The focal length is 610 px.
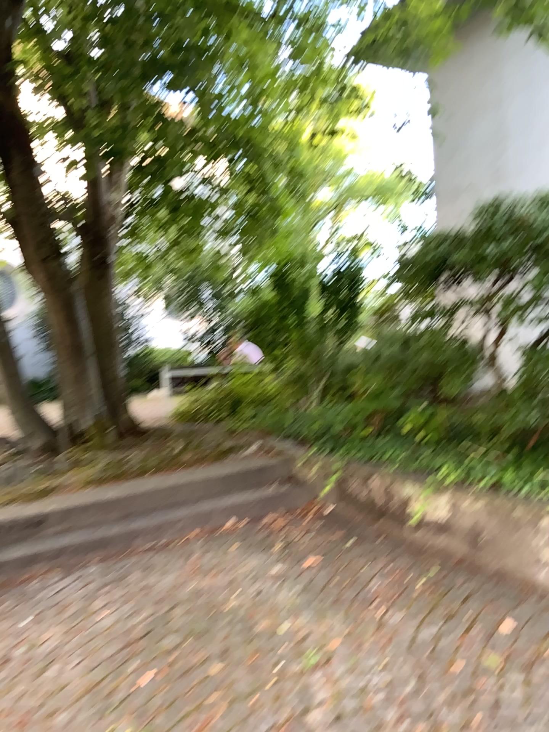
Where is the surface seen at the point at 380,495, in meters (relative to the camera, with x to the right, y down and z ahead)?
(0.73, 0.94, 4.16)

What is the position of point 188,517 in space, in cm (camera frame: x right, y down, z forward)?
(-56, 105, 401)

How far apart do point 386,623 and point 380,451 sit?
172 cm

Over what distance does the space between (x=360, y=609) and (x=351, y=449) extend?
69.0 inches

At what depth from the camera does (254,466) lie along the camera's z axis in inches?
183

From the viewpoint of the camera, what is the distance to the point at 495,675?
2078 millimetres

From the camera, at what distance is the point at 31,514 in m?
3.86

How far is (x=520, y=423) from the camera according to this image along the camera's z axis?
10.7 feet

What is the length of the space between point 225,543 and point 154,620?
2.94 ft

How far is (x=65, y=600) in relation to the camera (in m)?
3.02

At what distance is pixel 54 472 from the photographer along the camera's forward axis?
466 cm

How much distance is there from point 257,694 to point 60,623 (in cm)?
115

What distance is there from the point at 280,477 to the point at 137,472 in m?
1.09

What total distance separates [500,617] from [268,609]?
98 cm

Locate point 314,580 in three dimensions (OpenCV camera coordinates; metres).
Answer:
(0.20, 1.09, 2.96)

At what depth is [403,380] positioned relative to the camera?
466 centimetres

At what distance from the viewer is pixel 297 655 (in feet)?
7.62

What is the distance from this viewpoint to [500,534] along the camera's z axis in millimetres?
3156
